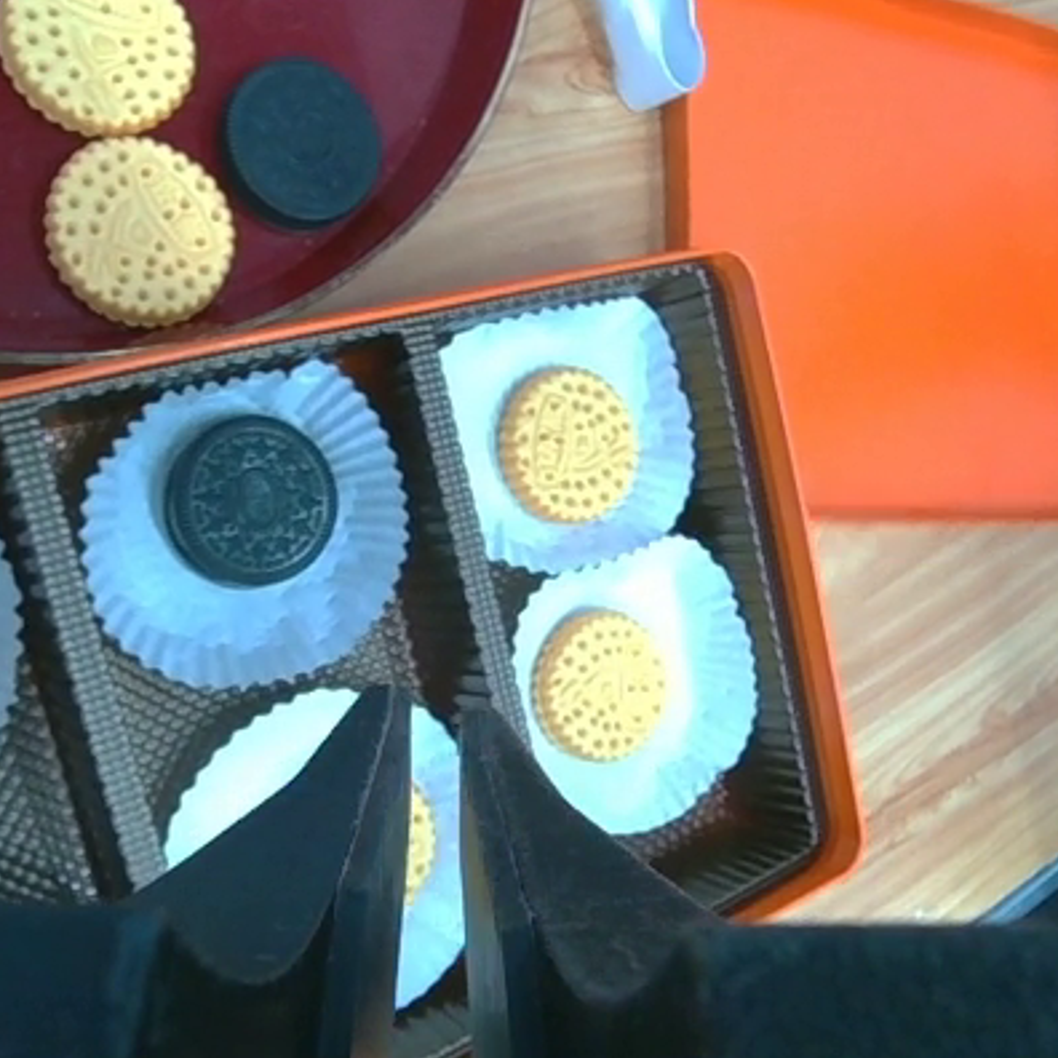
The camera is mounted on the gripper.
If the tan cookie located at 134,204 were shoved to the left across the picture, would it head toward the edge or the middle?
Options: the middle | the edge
the edge
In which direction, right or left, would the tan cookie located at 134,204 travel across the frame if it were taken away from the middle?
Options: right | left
left
